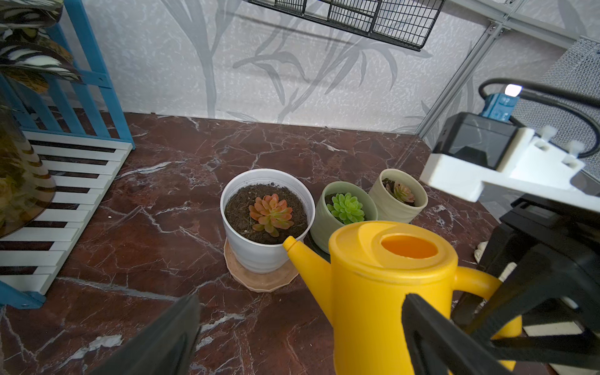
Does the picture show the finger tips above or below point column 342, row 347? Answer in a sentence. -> In the picture, the finger tips are above point column 342, row 347.
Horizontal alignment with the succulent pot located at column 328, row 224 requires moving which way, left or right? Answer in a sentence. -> Measured against the claw, the succulent pot located at column 328, row 224 lies right.
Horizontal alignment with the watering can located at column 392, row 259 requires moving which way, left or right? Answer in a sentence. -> Measured against the claw, the watering can located at column 392, row 259 lies right.
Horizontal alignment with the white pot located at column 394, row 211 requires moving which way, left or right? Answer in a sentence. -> Measured against the claw, the white pot located at column 394, row 211 lies right.
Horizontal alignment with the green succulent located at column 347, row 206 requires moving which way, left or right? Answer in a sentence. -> Measured against the claw, the green succulent located at column 347, row 206 lies right.
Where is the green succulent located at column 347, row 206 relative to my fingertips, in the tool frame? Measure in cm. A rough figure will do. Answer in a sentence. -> The gripper should go 8 cm right, 10 cm down and 25 cm forward.
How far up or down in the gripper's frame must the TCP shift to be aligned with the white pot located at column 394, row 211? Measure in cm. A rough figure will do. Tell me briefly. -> The gripper should go 14 cm down.
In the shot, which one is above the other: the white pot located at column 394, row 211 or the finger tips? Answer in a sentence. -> In the shot, the white pot located at column 394, row 211 is above the finger tips.
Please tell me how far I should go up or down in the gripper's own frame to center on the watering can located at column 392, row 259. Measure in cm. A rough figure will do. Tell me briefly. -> Shift 2 cm down.
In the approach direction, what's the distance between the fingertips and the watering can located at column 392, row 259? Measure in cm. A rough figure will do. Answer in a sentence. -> Moving straight along its axis, the tool tip reaches the level of the watering can located at column 392, row 259 after 5 cm.
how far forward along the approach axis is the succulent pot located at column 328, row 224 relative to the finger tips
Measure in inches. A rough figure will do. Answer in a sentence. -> Along where the gripper points, the separation between its tips and the succulent pot located at column 328, row 224 is 9 in.
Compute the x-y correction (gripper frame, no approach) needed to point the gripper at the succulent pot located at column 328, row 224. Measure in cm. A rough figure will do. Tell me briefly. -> You'd move 5 cm right and 12 cm down.
